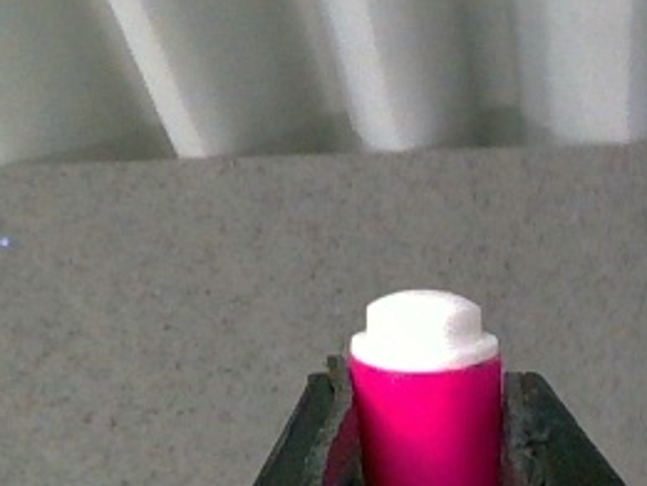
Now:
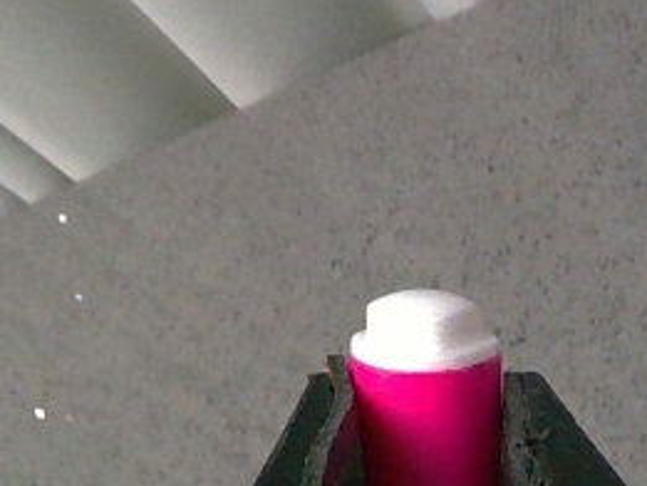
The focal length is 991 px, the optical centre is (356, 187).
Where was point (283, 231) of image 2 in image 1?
out of view
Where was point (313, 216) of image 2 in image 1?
[2, 305]
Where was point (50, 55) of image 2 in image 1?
out of view
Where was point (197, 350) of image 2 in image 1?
out of view
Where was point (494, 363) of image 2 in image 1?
on the gripper
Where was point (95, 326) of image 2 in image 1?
out of view
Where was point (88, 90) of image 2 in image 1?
out of view
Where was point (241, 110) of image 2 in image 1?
out of view
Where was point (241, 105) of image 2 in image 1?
out of view
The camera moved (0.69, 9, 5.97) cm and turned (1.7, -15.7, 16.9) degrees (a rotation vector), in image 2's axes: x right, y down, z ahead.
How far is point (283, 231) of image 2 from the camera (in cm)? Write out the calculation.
Same point in image 1: out of view, so can't triangulate
Estimated depth ≈ 46.9 cm
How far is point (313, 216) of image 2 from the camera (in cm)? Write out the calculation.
Same point in image 1: (2, 305)
Lens distortion: small
Corrected for the turn = (2, 305) rotated by (-1.7, 15.7, -16.9) degrees = (333, 383)
Parallax in y = 383 - 216 = 167 px
Pixels from centre = 383 - 187 = 196 px
Depth = (focal length · move down - pixels from centre · move ahead) / parallax = (991 · 9 - 196 · 5.97) / 167 = (8919 - 1170.12) / 167 = 7748.88 / 167 = 46.4 cm
